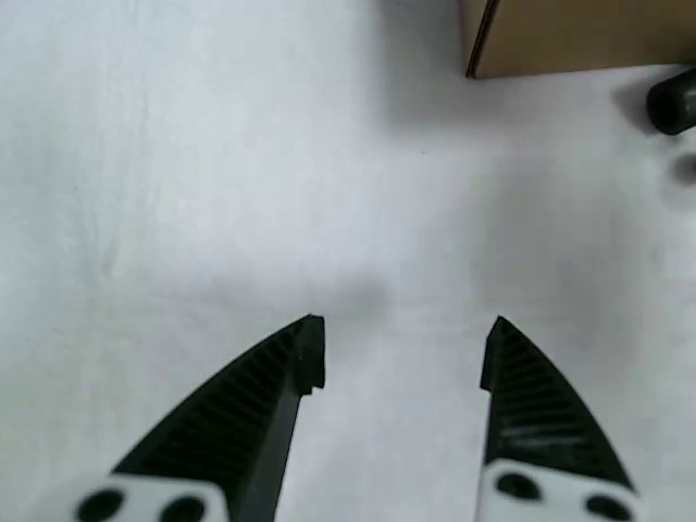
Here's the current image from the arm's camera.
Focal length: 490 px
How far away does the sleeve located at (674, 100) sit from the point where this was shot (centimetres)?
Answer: 15.9
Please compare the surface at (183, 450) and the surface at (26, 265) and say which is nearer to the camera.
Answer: surface at (183, 450)
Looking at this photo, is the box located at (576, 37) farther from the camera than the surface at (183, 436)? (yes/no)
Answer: yes
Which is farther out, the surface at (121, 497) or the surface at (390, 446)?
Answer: surface at (390, 446)
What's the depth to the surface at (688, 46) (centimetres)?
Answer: 16.9
